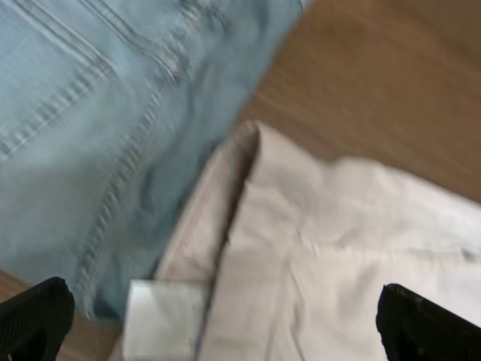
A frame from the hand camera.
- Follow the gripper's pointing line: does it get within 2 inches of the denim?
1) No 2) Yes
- 1) No
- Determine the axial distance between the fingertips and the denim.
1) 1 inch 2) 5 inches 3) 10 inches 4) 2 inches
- 2) 5 inches
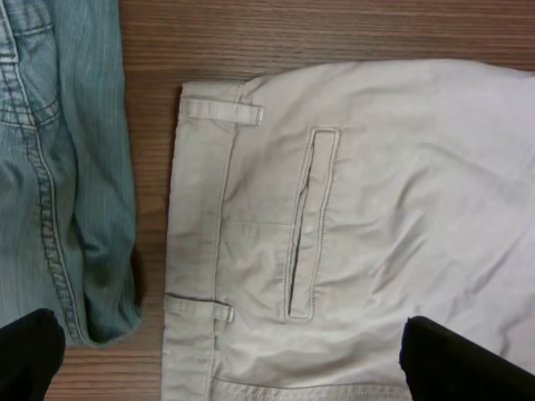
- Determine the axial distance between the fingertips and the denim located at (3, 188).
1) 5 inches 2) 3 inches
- 1) 5 inches
